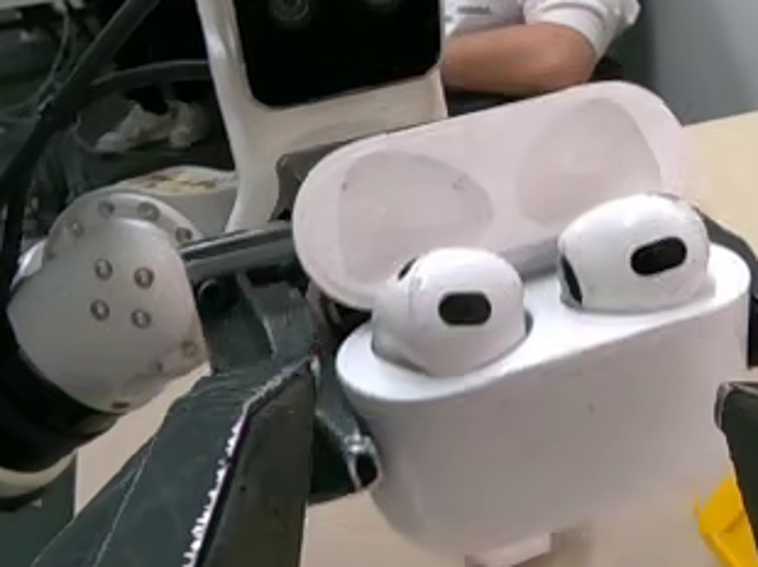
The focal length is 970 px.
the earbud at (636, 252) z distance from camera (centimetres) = 13
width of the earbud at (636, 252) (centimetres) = 2
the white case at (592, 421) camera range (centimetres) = 13
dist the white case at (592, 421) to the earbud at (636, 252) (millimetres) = 23
